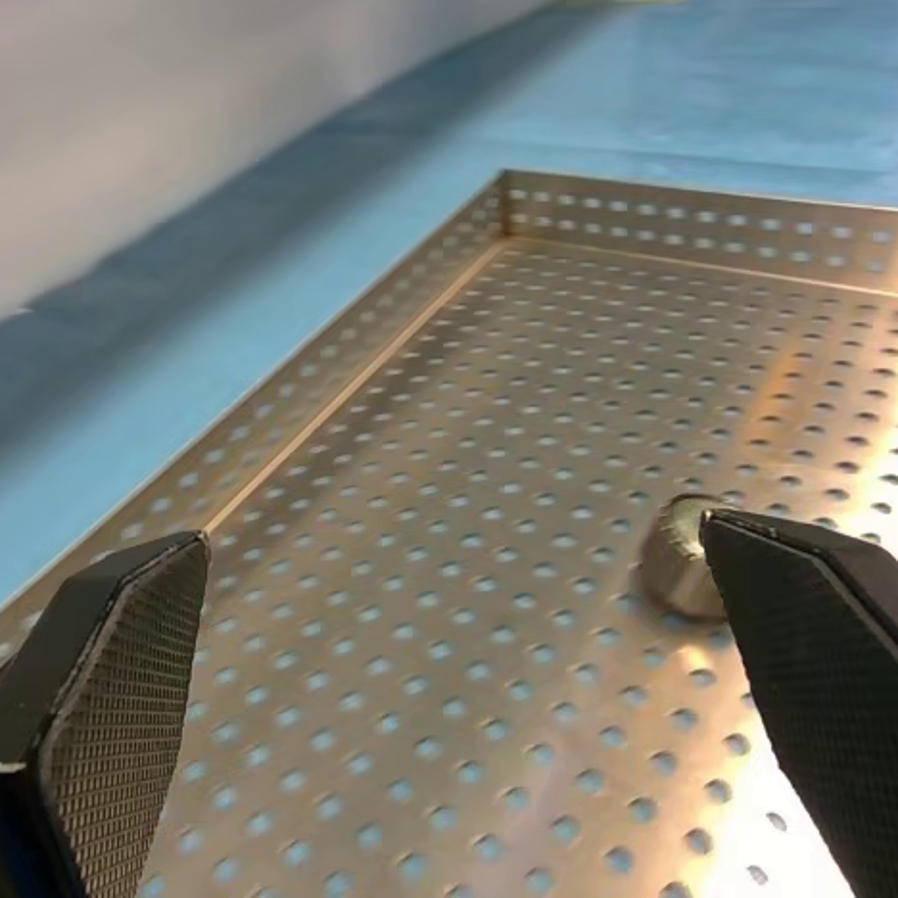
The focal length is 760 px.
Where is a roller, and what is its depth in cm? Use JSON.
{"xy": [685, 551], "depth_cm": 23.8}
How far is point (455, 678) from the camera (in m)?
0.24
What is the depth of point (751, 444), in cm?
28.8
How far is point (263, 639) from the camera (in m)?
0.26
